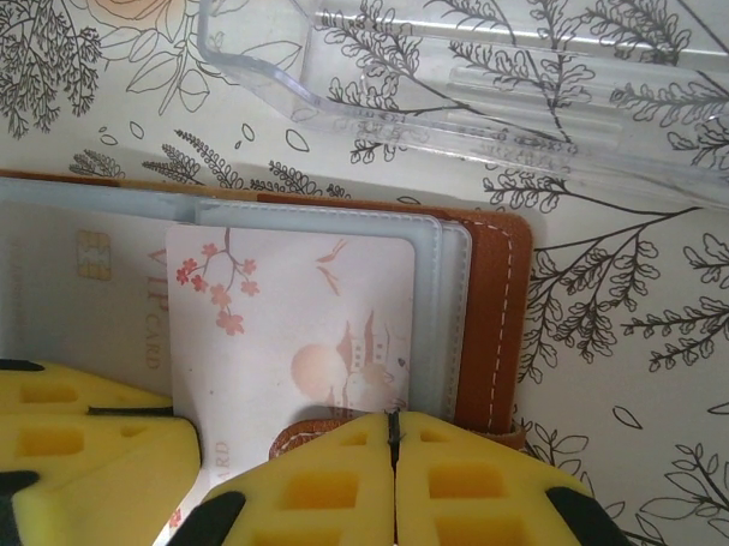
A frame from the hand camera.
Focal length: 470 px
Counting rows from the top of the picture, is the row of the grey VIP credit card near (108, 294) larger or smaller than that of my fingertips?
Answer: The row number is smaller for the grey VIP credit card near (108, 294).
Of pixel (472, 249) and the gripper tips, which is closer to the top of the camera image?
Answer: Pixel (472, 249) is closer to the top edge than the gripper tips.
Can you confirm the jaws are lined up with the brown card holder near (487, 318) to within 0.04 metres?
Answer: Yes.
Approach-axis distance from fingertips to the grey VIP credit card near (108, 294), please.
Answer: Around 1.2 inches to go.
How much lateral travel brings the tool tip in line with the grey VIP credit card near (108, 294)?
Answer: Roughly 2.7 inches to the left for the grey VIP credit card near (108, 294).
